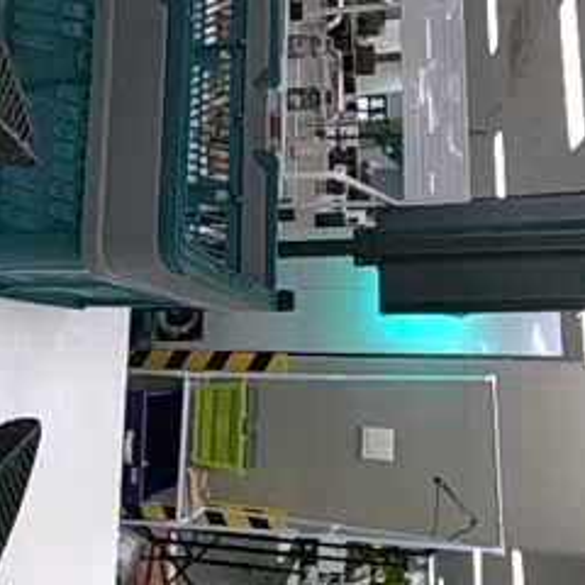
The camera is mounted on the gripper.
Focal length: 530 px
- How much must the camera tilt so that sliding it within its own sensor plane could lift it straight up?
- 8°
